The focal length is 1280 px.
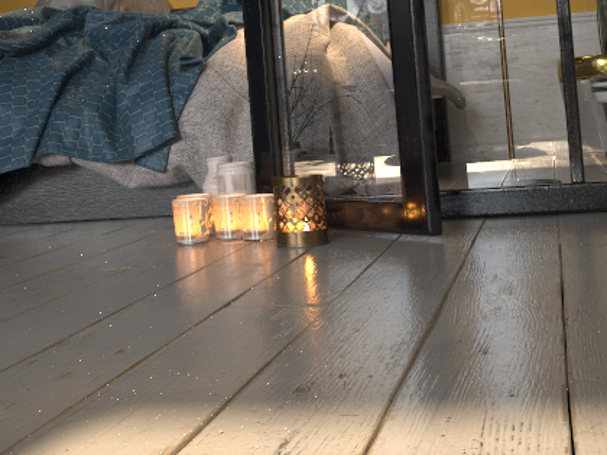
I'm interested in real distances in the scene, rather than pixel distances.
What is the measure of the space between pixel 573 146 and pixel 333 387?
1.74 metres

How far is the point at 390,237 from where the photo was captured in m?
2.67

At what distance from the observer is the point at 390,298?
6.05 ft

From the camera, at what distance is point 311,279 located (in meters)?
2.11

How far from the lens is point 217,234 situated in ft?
9.26

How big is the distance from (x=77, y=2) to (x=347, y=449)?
4054 millimetres

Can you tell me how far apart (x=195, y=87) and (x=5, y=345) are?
188 centimetres

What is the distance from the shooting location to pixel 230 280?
7.09 feet

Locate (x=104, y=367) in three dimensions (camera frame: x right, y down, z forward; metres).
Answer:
(-0.23, 0.16, 1.47)

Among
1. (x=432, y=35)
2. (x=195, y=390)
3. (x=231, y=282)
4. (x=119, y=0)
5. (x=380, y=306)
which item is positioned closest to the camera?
(x=195, y=390)

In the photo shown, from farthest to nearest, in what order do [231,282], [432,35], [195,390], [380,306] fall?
[432,35]
[231,282]
[380,306]
[195,390]

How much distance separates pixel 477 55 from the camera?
2.93 meters

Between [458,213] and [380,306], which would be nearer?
[380,306]

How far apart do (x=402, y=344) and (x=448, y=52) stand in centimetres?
155

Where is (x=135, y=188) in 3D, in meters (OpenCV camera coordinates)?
(-0.48, -0.11, 3.63)

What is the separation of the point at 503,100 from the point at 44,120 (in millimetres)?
1327

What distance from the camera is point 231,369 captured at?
142 cm

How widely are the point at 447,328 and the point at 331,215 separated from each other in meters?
1.24

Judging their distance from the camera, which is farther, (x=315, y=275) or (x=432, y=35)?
(x=432, y=35)

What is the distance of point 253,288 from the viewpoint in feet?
6.72

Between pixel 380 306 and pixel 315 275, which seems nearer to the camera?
pixel 380 306

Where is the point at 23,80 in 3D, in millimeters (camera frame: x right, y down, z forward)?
(-805, -421, 3618)

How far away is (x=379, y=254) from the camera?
7.84ft
